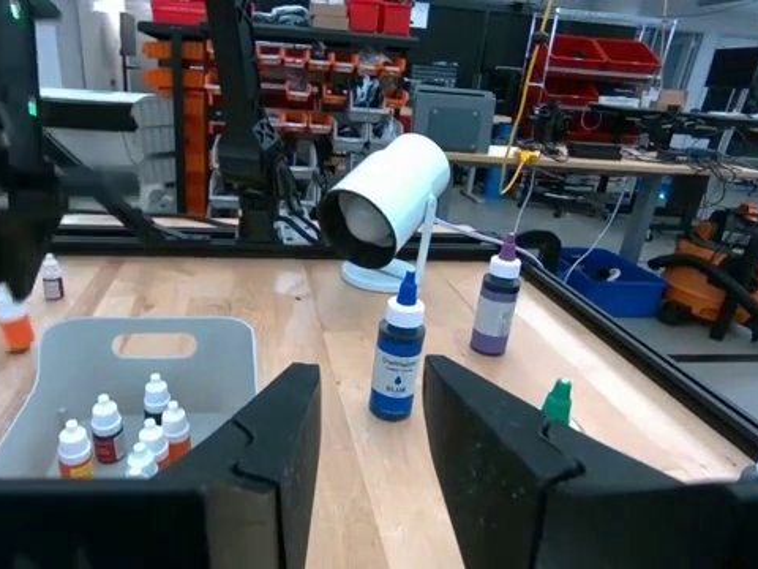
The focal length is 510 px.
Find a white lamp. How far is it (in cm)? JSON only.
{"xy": [375, 207], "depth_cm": 51.8}
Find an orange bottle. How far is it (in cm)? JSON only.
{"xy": [13, 316], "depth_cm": 41.1}
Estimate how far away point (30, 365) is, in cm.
41.2
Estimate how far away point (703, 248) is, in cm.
223.8
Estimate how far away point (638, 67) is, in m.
3.42
